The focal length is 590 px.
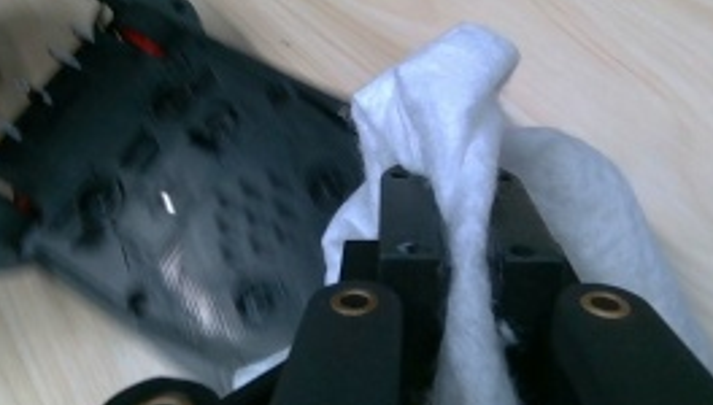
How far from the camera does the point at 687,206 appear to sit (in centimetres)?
13.2

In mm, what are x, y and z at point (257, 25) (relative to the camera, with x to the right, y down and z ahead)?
(-34, -62, 202)

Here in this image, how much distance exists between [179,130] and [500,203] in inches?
3.24

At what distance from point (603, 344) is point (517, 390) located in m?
0.018

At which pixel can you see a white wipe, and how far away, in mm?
(463, 130), 90 mm

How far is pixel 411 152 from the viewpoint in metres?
0.095

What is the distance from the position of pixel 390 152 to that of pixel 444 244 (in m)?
0.021

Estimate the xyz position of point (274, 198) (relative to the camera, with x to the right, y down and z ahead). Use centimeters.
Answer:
(-1.7, -0.1, 12.2)

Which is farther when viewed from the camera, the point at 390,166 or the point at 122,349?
the point at 122,349

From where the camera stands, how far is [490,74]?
91 millimetres

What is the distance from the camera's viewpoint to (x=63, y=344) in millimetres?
162

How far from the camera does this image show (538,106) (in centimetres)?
15.6

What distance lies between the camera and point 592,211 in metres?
0.096

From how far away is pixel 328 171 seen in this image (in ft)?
0.374

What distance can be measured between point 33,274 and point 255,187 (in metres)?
0.088

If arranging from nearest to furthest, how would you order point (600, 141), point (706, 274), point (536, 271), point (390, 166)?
point (536, 271)
point (390, 166)
point (706, 274)
point (600, 141)

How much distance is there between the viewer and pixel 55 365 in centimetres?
15.9

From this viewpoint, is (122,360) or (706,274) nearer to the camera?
(706,274)
